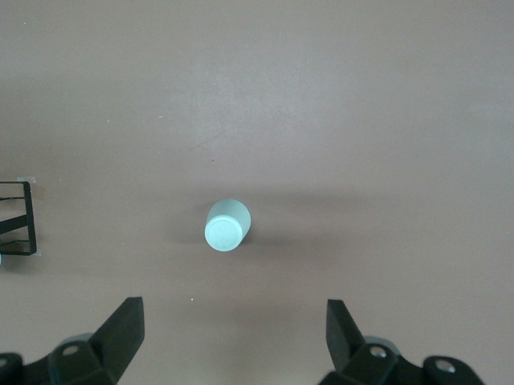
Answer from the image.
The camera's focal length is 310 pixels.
Measured across, the light blue cup comes to 6 cm.
